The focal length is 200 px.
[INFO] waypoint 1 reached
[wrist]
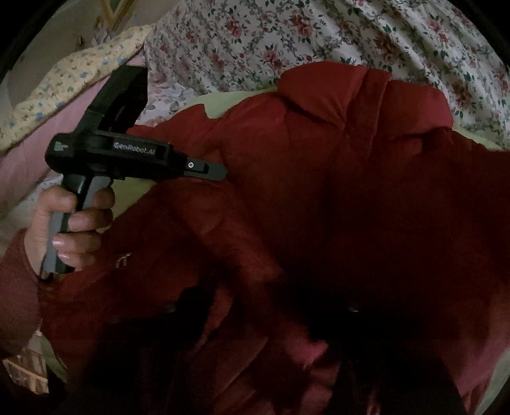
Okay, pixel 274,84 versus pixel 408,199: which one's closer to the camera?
Pixel 408,199.
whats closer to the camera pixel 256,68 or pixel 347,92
Pixel 347,92.
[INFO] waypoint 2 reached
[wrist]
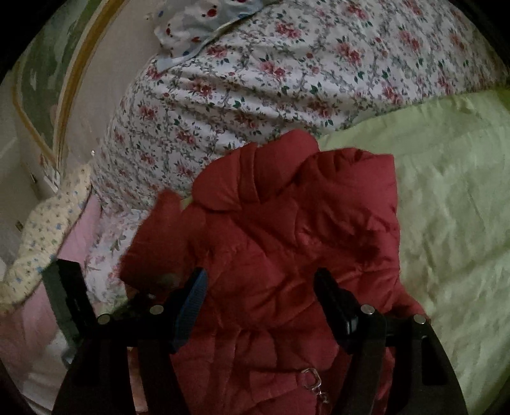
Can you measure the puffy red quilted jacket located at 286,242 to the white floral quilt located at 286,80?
27.1 cm.
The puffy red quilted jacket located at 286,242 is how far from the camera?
22.4 cm.
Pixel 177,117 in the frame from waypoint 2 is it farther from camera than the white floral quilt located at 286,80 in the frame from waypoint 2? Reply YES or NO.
YES.
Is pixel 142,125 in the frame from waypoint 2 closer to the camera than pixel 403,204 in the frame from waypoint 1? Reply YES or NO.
NO.
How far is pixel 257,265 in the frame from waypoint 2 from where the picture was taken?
23.3 cm.
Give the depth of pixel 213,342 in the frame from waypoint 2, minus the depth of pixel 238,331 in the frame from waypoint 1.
10.0 cm.
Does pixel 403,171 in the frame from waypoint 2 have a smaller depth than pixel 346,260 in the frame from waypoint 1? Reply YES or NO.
NO.
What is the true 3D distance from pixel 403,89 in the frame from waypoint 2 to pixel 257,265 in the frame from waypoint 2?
39.1 cm.
